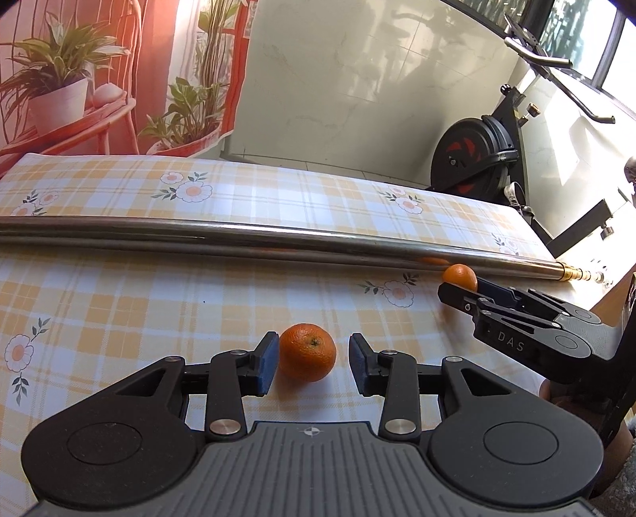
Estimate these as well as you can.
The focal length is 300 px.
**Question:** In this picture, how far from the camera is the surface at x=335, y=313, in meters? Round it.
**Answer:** 0.23 meters

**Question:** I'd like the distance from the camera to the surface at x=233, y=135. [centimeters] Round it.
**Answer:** 117 centimeters

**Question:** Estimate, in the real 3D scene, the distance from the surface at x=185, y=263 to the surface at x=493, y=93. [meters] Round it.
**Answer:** 1.65 meters

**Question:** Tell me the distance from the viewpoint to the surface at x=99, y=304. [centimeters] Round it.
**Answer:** 18 centimeters

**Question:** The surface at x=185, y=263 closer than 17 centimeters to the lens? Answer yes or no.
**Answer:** No

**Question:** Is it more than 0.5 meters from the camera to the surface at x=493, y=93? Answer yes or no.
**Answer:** Yes

